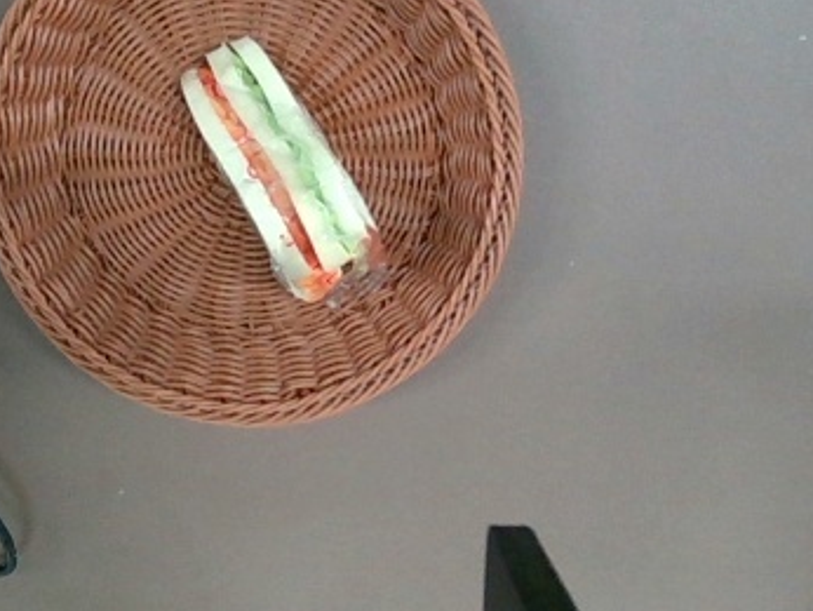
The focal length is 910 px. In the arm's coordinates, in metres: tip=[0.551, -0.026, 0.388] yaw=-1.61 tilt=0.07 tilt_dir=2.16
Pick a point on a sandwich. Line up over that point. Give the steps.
Sandwich: at (304, 205)
Where the gripper would land: (297, 240)
Offset right in the picture: about 0.003 m
Offset up in the picture: about 0.015 m
Picture right, in the arm's axes = (cos(yaw), sin(yaw)) = (cos(-1.61), sin(-1.61)) = (-0.039, -0.999)
Picture up, in the arm's axes = (-sin(yaw), cos(yaw)) = (0.999, -0.039)
Move = offset right * picture right + offset up * picture up = 0.003 * (-0.039, -0.999) + 0.015 * (0.999, -0.039) = (0.015, -0.004) m
Target = tip + move = (0.551, -0.026) + (0.015, -0.004) = (0.566, -0.030) m
Distance to move = sqrt(0.015^2 + (-0.004)^2) = 0.016 m
Already lined up (within 0.02 m)? 0.016 < 0.02, so yes
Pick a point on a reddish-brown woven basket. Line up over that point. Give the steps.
Reddish-brown woven basket: at (123, 240)
Where the gripper would land: (297, 240)
Offset right in the picture: about -0.108 m
Offset up in the picture: about -0.021 m
Picture right, in the arm's axes = (cos(yaw), sin(yaw)) = (cos(-1.61), sin(-1.61)) = (-0.039, -0.999)
Picture up, in the arm's axes = (-sin(yaw), cos(yaw)) = (0.999, -0.039)
Move = offset right * picture right + offset up * picture up = -0.108 * (-0.039, -0.999) + (-0.021) * (0.999, -0.039) = (-0.017, 0.109) m
Target = tip + move = (0.551, -0.026) + (-0.017, 0.109) = (0.534, 0.083) m
Distance to move = sqrt((-0.017)^2 + 0.109^2) = 0.110 m
Already lined up (within 0.02 m)? 0.110 >= 0.02, so no
